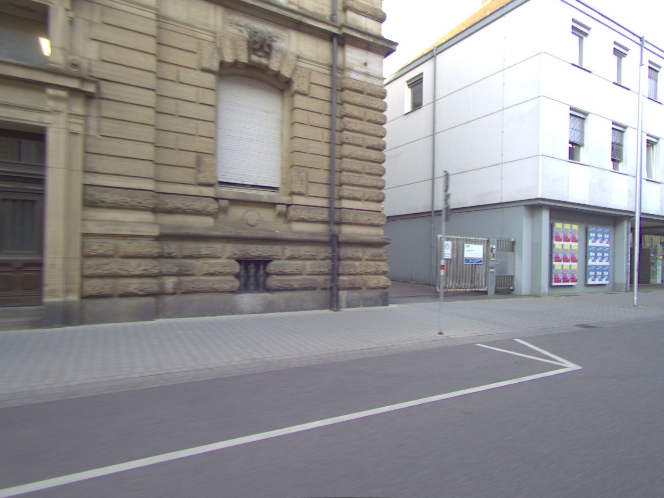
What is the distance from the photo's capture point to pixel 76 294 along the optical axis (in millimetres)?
8254

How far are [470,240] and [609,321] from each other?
237 inches

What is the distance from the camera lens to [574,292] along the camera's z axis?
16.1 meters

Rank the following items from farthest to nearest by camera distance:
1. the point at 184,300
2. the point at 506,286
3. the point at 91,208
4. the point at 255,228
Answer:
1. the point at 506,286
2. the point at 255,228
3. the point at 184,300
4. the point at 91,208

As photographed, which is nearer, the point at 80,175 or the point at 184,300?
the point at 80,175

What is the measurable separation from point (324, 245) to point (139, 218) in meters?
4.51

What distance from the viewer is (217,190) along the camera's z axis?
989cm

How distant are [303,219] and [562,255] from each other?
40.7ft

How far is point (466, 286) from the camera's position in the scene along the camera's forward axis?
15040 millimetres

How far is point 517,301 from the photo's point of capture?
13049 mm

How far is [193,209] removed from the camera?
9.56 m

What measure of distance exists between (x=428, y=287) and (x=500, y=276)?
3.01m

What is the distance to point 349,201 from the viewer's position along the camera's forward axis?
11.4m

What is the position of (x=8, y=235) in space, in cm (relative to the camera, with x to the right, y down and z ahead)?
(-635, -25, 831)

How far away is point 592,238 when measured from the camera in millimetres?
18336

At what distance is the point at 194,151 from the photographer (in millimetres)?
9601

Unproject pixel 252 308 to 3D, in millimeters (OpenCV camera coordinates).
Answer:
(-1940, 1410, 10115)

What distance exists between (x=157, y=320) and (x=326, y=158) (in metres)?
5.79

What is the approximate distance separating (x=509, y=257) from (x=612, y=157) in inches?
309

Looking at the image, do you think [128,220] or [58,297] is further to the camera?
[128,220]

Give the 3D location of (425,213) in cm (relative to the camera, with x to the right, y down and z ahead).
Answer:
(484, -175, 2096)

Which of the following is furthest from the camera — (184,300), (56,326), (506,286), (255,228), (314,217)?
(506,286)

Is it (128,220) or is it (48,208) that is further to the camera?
(128,220)
